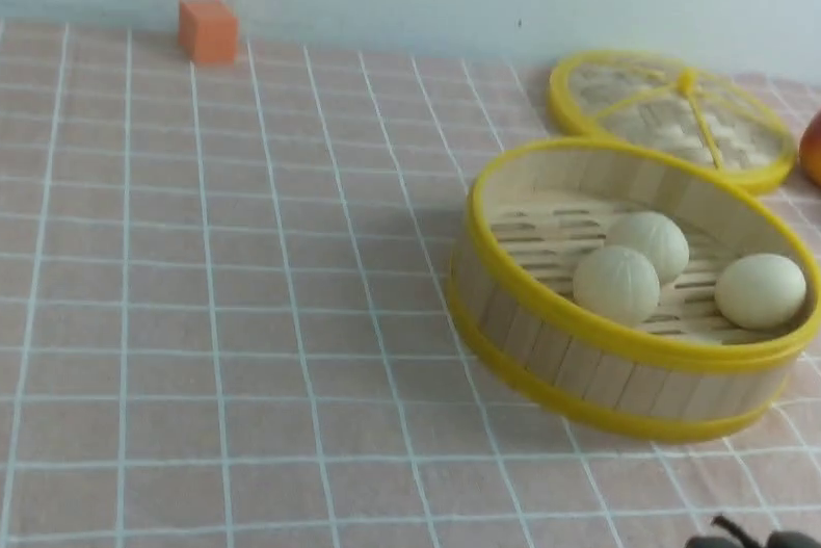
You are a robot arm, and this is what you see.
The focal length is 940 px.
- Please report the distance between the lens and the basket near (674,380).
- Around 50.1cm.
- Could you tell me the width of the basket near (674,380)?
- My estimate is 19.5cm.
